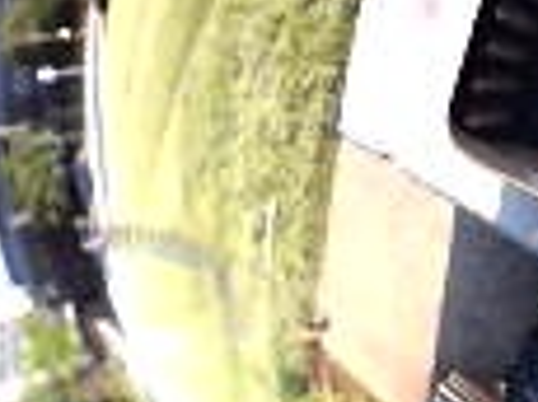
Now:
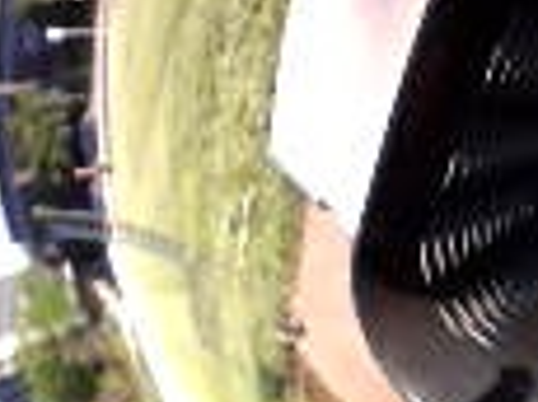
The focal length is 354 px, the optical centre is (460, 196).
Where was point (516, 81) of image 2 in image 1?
[496, 53]
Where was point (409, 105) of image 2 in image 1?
[466, 57]
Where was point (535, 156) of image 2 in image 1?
[507, 87]
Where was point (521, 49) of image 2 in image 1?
[496, 42]
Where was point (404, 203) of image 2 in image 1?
[463, 91]
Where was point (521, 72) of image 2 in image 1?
[497, 50]
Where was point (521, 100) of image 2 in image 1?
[498, 60]
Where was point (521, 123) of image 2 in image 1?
[499, 70]
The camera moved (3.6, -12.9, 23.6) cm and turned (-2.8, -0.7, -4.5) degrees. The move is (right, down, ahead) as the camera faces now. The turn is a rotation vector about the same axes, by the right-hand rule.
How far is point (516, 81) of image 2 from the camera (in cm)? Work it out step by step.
Match in image 1: (496, 53)
Lens distortion: too large to triangulate
Depth: about 13.0 cm
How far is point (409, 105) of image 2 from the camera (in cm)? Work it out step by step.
Match in image 1: (466, 57)
Lens distortion: too large to triangulate
Depth: about 9.6 cm
